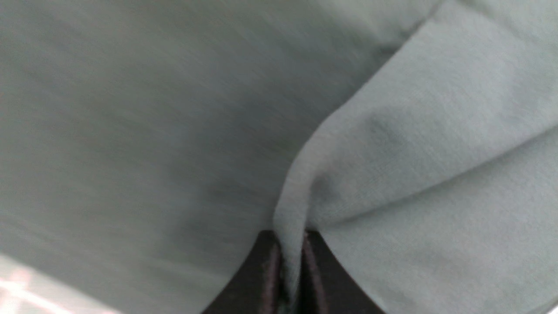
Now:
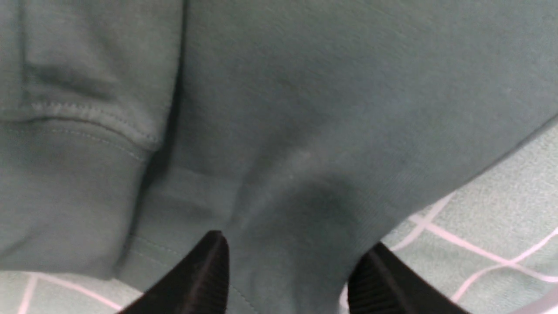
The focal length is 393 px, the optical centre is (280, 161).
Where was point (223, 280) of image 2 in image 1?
on the gripper
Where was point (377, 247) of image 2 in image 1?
on the gripper
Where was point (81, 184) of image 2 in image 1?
out of view
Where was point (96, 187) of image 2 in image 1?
out of view
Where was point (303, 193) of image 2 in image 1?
out of view
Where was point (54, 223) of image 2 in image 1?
out of view
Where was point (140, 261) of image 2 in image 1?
out of view
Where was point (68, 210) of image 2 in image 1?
out of view
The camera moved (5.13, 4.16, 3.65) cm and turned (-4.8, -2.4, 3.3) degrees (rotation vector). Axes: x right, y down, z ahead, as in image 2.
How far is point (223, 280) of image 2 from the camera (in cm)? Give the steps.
Match in image 1: it moves with the camera, so can't triangulate
Estimated depth ≈ 10.9 cm
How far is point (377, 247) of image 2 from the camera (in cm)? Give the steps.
Match in image 1: it moves with the camera, so can't triangulate
Estimated depth ≈ 10.2 cm
